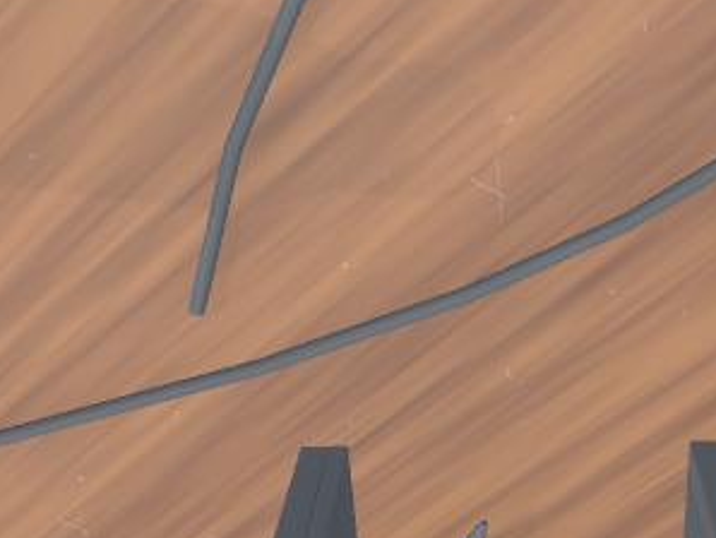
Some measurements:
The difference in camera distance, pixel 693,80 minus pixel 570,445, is -2 inches.
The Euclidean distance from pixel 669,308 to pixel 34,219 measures 6 inches.
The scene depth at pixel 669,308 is 10 inches.
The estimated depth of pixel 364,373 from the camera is 10 inches.
